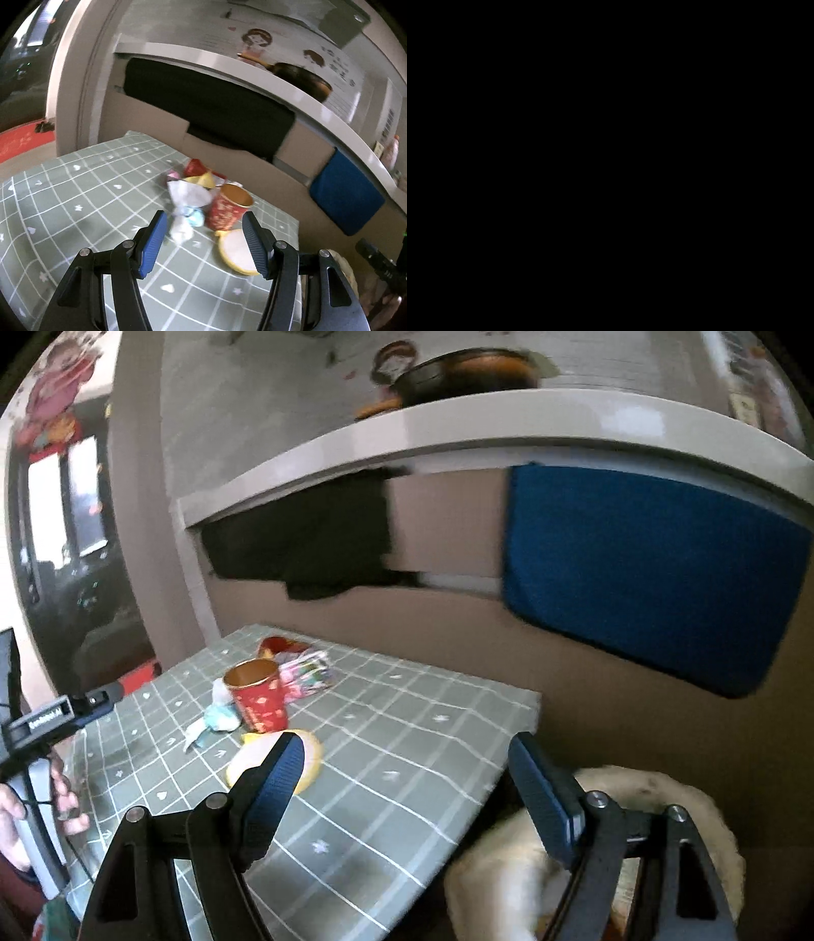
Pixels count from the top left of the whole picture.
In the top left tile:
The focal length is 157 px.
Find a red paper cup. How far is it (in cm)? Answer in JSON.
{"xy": [226, 209], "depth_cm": 25.5}
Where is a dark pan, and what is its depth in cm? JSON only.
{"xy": [303, 79], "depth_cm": 45.3}
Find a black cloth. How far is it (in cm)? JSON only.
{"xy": [203, 104], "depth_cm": 44.6}
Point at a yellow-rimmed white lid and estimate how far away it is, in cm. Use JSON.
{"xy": [235, 251], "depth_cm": 23.9}
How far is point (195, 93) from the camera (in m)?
0.44
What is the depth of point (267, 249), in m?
0.07
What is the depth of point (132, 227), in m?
0.22
